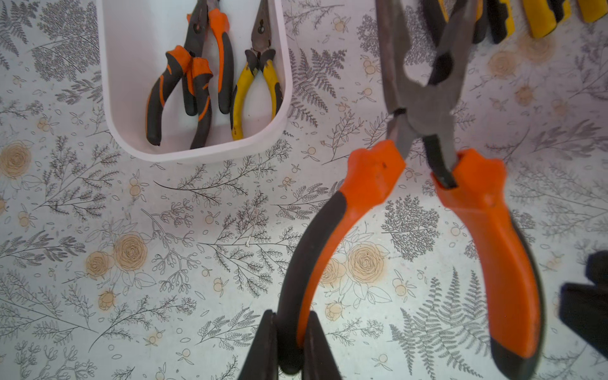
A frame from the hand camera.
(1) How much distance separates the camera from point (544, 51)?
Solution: 21.8 centimetres
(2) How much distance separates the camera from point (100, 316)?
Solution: 22.8 centimetres
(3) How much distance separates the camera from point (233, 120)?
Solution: 22.5 centimetres
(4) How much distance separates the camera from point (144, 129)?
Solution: 20.1 centimetres
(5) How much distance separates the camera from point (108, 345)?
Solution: 22.6 centimetres
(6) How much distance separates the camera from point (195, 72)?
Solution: 21.9 centimetres
